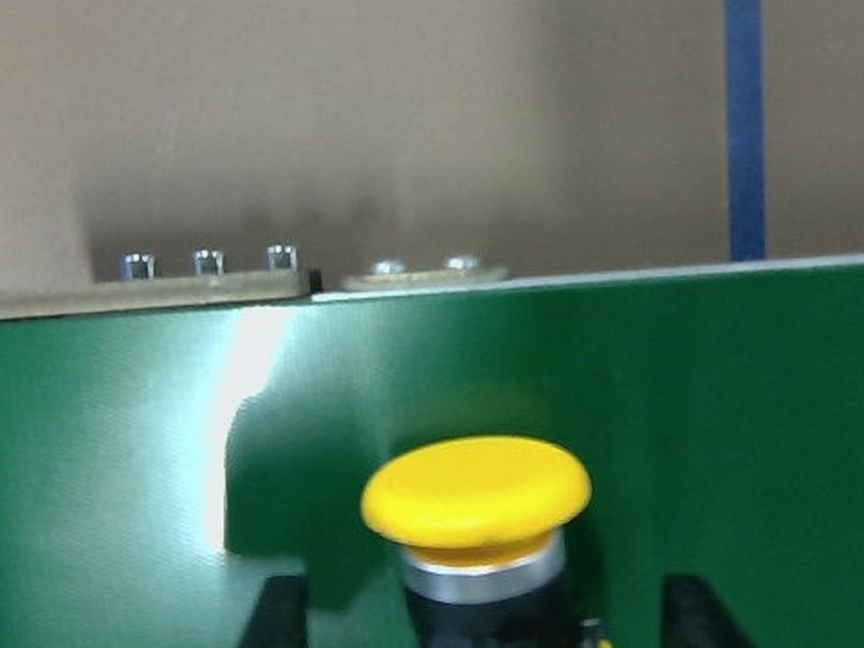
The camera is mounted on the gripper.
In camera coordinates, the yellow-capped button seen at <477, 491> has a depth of 0.151 metres.
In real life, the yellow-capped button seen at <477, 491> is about 0.043 metres long.
